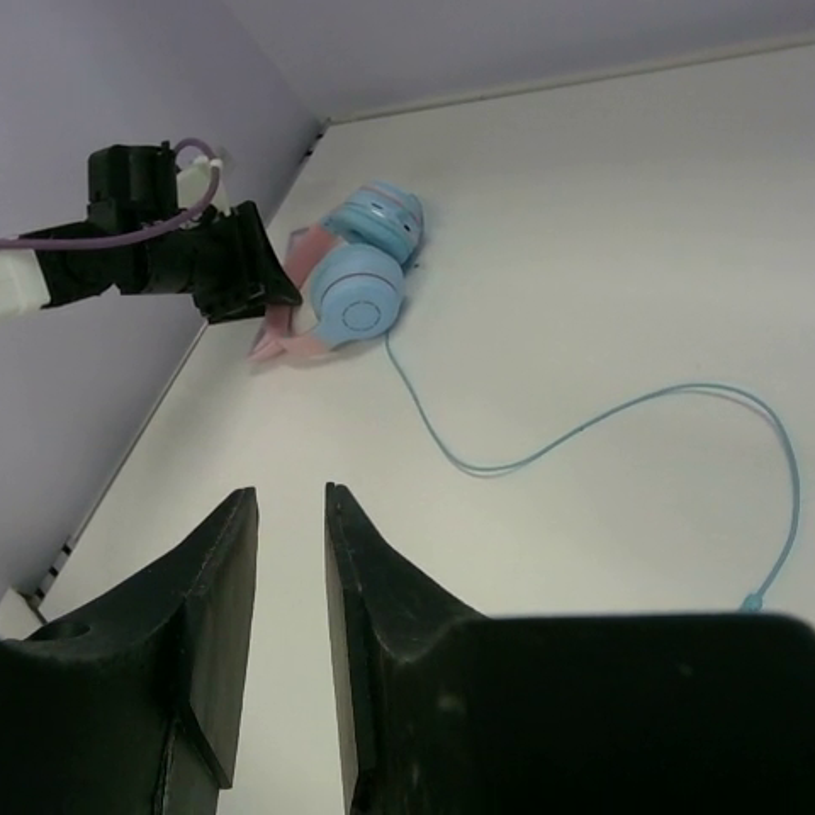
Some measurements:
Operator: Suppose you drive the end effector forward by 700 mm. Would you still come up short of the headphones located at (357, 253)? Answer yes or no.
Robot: no
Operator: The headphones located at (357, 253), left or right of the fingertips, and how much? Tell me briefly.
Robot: From here, 44 mm to the right.
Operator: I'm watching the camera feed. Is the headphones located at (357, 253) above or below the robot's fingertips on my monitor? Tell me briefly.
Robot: In the picture, the headphones located at (357, 253) is above the robot's fingertips.
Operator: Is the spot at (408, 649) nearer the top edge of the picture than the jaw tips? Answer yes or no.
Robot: No.
